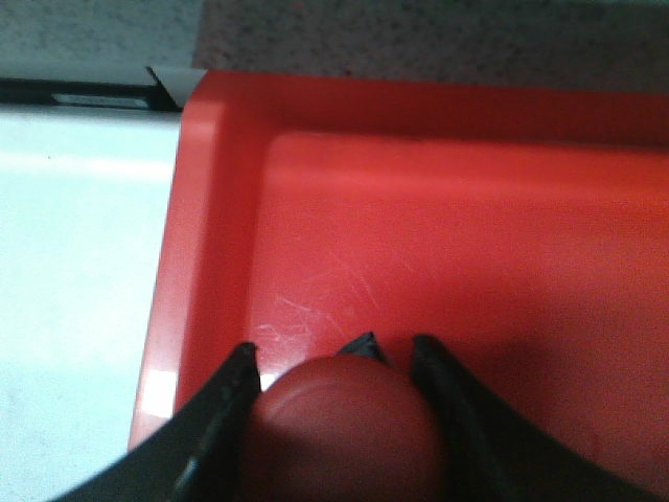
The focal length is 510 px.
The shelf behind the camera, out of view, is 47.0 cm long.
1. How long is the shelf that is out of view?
47.0 cm
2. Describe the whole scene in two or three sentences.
The camera looks down at a shiny red tray with a raised rim and some light scratches on its base. A rounded, dark reddish object is at the bottom of the view between dark gripper fingers. A pale surface lies on the left, and a speckled grey surface runs along the top.
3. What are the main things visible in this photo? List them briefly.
A red tray, a rounded reddish object, dark gripper fingers, a pale surface
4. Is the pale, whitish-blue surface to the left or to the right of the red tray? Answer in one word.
Left
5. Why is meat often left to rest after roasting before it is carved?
Resting helps the meat hold on to its juices when it is cut.
6. Nearer to camera: the point at (345, 428), or the red tray at (438, 241)?
Going with the point at (345, 428).
7. What is the depth value of point (359, 333)?
17.7 cm from the camera.
